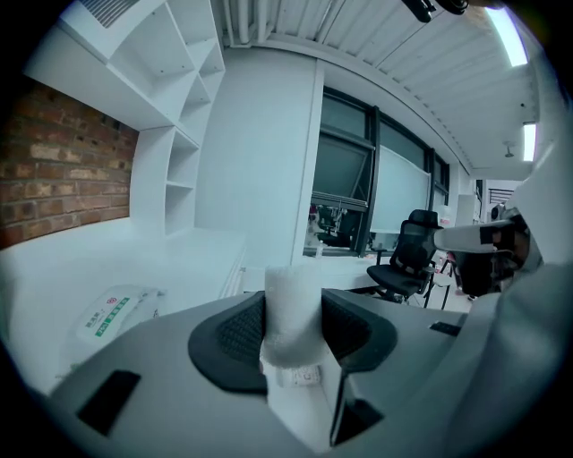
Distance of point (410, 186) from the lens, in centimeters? Approx. 173.8 centimeters
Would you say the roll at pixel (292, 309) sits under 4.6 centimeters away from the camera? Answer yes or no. No
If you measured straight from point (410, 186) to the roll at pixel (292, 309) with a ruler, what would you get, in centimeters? Approx. 271.9 centimeters
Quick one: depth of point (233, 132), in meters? Approx. 0.897 meters
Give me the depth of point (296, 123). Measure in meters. Approx. 1.000 meters
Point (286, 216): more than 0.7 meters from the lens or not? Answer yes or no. Yes
